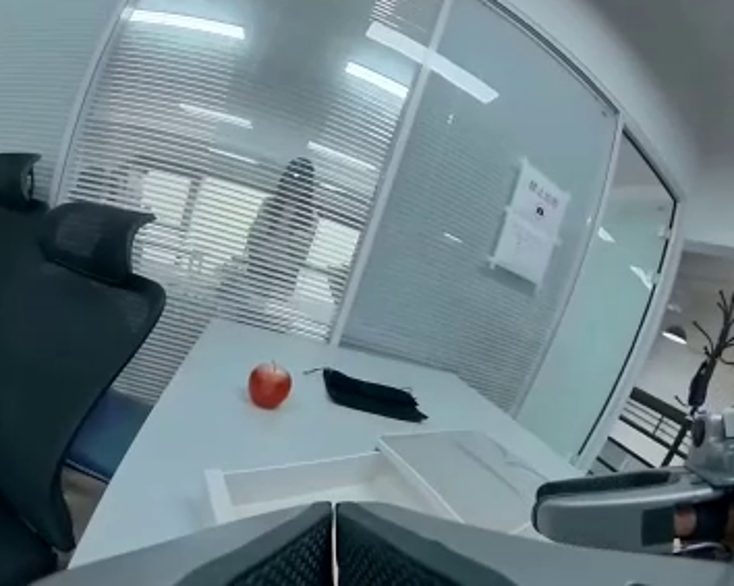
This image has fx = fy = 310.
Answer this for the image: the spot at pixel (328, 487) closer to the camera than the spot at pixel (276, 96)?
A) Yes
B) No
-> A)
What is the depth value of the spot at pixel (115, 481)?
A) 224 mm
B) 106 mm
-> A)
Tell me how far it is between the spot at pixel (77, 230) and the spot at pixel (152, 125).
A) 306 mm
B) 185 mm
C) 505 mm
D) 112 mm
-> C)
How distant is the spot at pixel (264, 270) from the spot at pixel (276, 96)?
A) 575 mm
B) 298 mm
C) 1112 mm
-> A)
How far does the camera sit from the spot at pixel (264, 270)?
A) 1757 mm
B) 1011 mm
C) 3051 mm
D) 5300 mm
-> B)
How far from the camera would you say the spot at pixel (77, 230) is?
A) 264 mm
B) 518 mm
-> B)
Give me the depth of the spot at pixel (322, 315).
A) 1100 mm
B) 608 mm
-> A)
